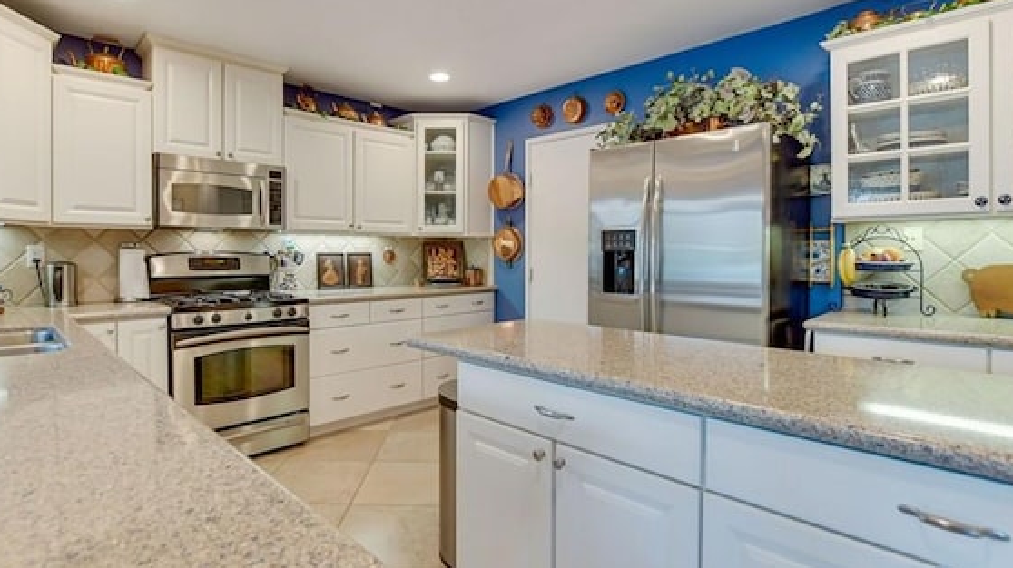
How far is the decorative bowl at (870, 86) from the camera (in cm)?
236.5
